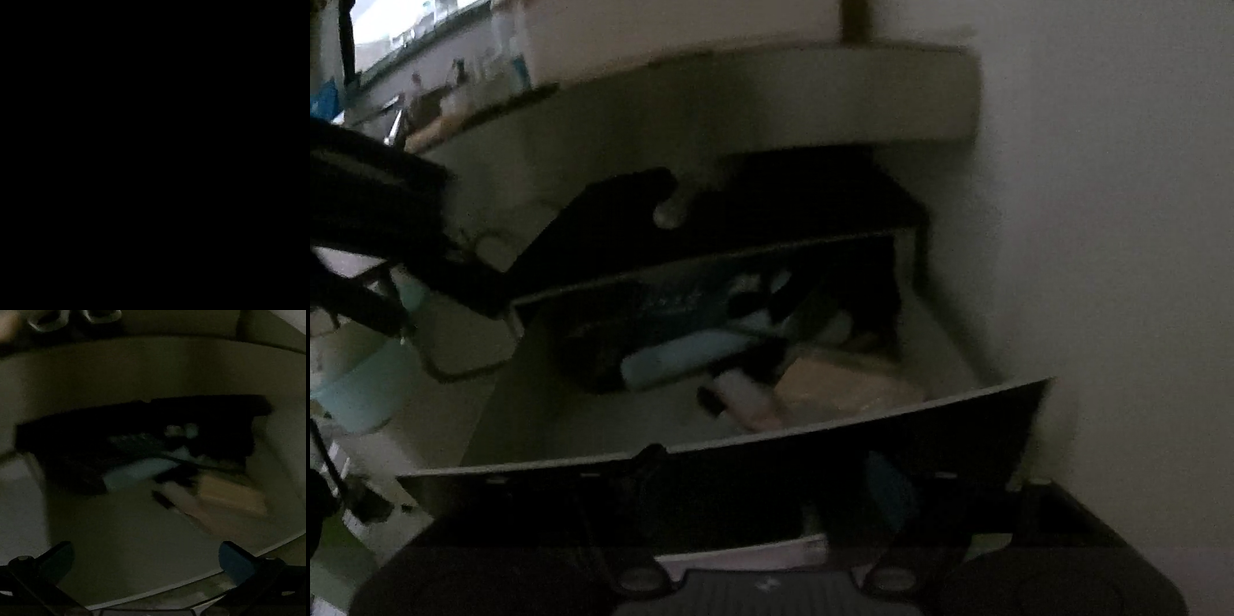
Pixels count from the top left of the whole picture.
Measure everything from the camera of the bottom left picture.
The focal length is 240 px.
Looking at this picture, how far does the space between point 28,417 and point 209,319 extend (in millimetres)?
213

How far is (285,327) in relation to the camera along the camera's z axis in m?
0.290

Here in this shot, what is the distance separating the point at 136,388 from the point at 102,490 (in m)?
0.259

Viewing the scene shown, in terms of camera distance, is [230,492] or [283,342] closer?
[283,342]

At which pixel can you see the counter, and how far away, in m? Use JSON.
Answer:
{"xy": [115, 356], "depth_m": 0.173}

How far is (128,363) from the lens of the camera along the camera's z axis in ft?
0.599

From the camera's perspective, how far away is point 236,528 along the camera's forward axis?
1.297 ft

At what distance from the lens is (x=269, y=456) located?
1.535ft

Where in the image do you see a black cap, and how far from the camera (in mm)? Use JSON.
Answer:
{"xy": [163, 499], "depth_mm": 427}

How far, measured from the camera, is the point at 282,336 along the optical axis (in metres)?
0.244

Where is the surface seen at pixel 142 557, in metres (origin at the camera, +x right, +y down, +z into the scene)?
(-0.016, 0.149, 0.358)

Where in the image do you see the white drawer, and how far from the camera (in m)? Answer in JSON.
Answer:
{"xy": [135, 545], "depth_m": 0.371}

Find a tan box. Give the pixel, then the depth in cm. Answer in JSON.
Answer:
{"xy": [231, 493], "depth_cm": 41.9}

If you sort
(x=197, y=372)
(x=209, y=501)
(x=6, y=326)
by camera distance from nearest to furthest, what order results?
(x=6, y=326)
(x=197, y=372)
(x=209, y=501)

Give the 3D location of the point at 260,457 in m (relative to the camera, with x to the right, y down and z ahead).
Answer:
(0.229, -0.014, 0.478)

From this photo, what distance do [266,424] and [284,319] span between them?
0.746 feet

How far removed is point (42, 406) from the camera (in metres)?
0.184

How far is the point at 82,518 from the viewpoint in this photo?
396 mm

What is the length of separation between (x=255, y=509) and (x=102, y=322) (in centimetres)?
38.7

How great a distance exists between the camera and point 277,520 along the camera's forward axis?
0.399 m
